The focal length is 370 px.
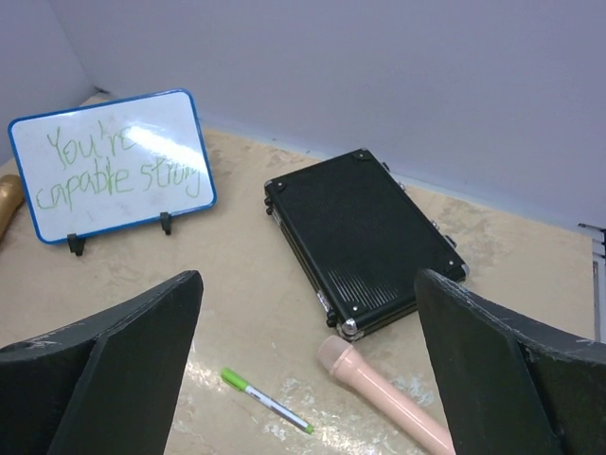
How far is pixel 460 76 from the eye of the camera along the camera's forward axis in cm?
55.8

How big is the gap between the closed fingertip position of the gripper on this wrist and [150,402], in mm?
70

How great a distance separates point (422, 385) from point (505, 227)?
1.061 feet

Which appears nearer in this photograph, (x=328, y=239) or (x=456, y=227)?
(x=328, y=239)

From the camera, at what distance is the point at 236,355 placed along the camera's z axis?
20.44 inches

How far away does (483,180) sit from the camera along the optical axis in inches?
26.70

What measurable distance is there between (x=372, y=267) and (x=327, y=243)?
77 millimetres

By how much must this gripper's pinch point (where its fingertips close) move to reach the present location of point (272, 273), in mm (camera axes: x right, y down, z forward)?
(-60, 46, 448)

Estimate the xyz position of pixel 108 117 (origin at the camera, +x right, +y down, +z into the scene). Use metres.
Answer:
(-0.340, -0.195, 0.620)

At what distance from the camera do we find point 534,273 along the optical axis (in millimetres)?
592

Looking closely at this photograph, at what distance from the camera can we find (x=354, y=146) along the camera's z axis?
0.739 m

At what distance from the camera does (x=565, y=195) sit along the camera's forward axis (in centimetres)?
63.4

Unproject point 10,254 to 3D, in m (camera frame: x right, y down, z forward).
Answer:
(-0.507, 0.036, 0.622)

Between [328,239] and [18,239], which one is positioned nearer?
[328,239]

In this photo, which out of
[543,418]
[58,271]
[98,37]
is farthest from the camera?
[98,37]

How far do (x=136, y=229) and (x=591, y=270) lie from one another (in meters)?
0.764

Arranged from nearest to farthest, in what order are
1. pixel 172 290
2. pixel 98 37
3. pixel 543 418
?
pixel 543 418 < pixel 172 290 < pixel 98 37

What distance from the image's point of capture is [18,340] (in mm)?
535

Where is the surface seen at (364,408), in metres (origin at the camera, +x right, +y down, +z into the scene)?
(0.069, 0.225, 0.477)

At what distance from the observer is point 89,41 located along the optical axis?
815mm

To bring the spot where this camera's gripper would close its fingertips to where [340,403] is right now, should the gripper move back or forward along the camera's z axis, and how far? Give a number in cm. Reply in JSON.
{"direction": "forward", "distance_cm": 33.2}

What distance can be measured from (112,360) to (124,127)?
2.095 feet

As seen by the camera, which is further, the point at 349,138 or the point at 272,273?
the point at 349,138

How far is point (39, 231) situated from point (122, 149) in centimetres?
19.1

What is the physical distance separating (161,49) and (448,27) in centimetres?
55.6

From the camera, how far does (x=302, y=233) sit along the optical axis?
0.567m

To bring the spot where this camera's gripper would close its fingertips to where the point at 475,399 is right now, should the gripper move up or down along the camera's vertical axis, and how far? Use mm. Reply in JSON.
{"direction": "down", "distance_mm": 25}
